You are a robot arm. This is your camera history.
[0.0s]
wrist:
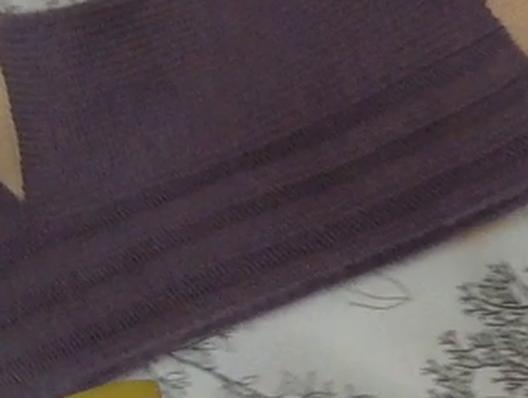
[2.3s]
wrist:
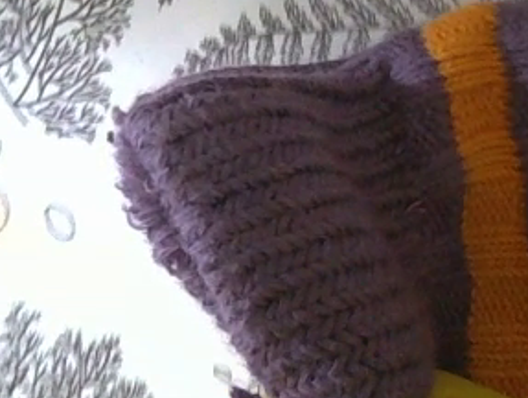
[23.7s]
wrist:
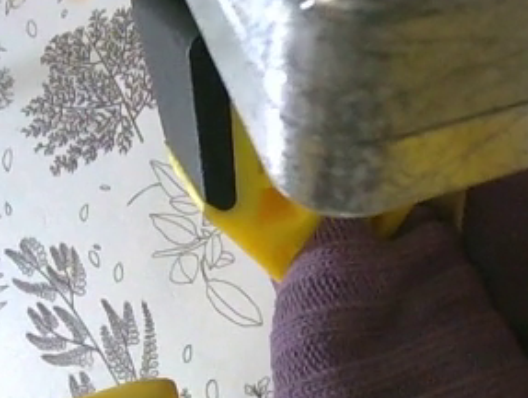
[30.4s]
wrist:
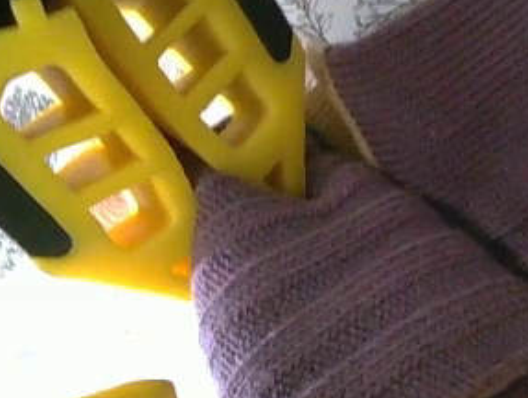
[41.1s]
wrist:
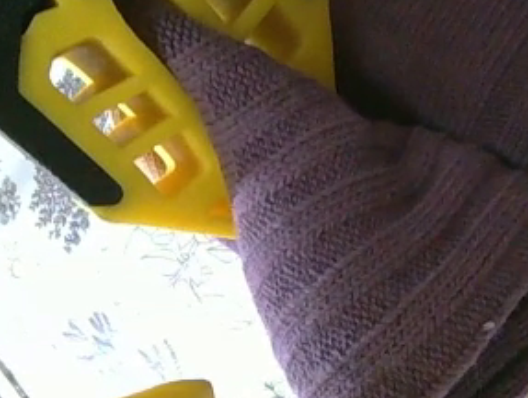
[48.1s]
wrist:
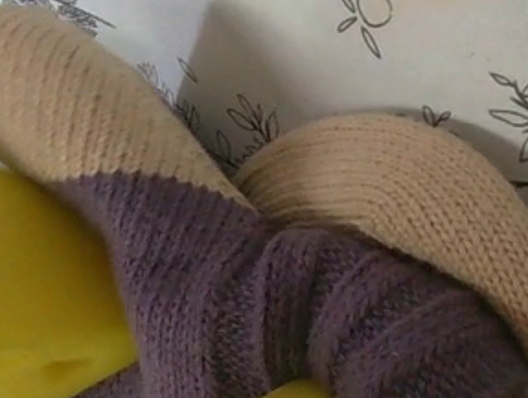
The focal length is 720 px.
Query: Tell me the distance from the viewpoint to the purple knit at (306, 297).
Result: 8.6 cm
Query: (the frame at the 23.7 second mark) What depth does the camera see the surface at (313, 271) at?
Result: 14.0 cm
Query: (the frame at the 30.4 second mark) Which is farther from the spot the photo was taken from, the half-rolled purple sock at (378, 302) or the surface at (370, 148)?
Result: the surface at (370, 148)
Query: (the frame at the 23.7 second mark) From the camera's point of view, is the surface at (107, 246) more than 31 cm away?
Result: no
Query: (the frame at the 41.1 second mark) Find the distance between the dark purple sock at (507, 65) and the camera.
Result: 12.8 cm
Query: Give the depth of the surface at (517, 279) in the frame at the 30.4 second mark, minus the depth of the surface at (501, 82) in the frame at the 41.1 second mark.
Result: -2.0 cm
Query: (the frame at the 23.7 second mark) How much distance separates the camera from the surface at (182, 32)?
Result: 11.4 cm
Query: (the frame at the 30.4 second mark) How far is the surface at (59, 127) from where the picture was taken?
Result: 10.4 cm
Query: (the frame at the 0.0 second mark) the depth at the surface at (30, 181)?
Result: 17.8 cm
